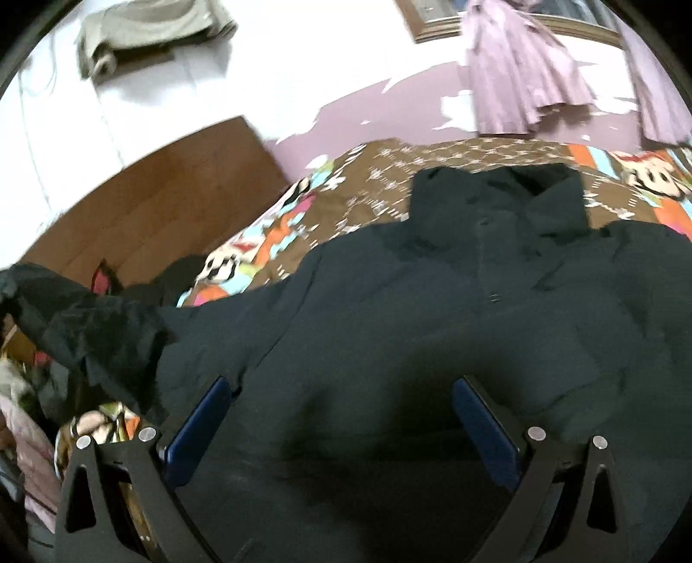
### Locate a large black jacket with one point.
(453, 311)

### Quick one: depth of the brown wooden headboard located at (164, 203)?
754mm

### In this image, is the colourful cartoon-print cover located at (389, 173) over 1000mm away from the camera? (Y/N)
N

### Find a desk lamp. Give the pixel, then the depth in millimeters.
not visible

